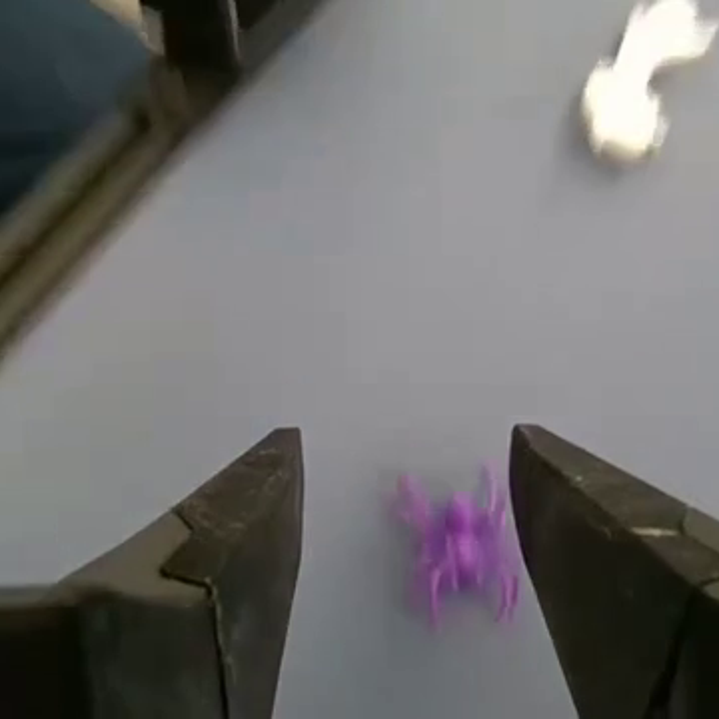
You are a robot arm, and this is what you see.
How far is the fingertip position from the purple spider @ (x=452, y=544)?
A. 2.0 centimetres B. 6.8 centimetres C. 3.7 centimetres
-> C
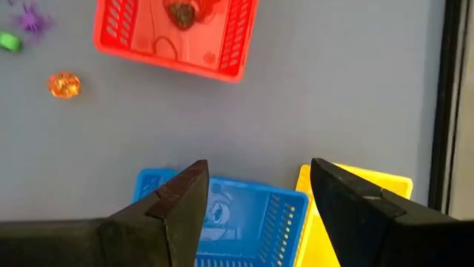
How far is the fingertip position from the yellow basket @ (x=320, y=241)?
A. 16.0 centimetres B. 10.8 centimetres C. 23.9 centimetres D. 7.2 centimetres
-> C
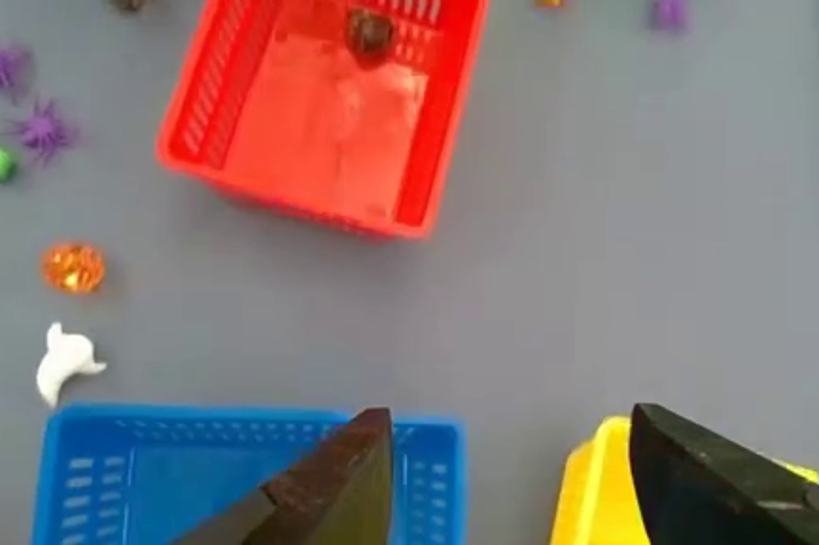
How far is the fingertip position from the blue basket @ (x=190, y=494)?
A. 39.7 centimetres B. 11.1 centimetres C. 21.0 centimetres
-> C
